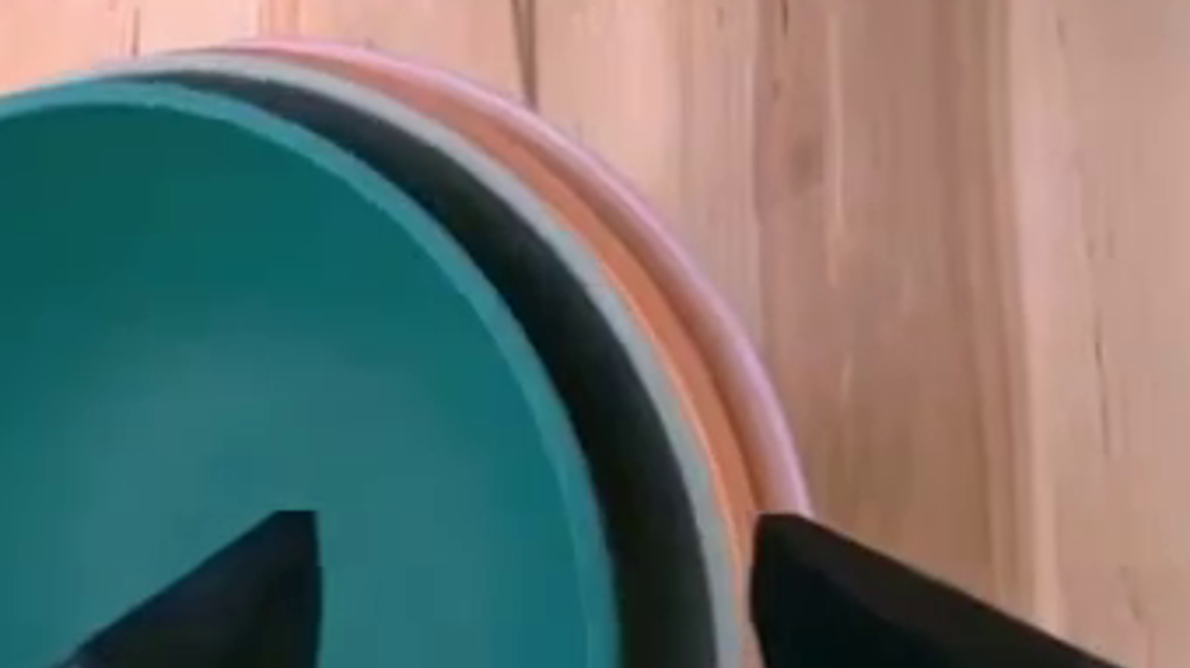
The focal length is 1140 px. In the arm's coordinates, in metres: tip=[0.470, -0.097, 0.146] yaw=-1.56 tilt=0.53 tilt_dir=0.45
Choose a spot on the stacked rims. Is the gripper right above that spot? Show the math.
Stacked rims: pixel (719, 459)
Spot straight below the gripper: (576, 557)
Error right in the picture ≈ 0.016 m
Error up in the picture ≈ 0.012 m
Picture right, in the arm's axes = (cos(yaw), sin(yaw)) = (cos(-1.56), sin(-1.56)) = (0.011, -1.000)
Picture up, in the arm's axes = (-sin(yaw), cos(yaw)) = (1.000, 0.011)
Move = error right × picture right + error up × picture up = 0.016 × (0.011, -1.000) + 0.012 × (1.000, 0.011) = (0.012, -0.016) m
Target = tip + move = (0.470, -0.097) + (0.012, -0.016) = (0.482, -0.113) m
Distance to move = √(0.012² + (-0.016)²) = 0.02000 m
Lined up (within 0.02 m)? 0.02000 ≥ 0.02, so no
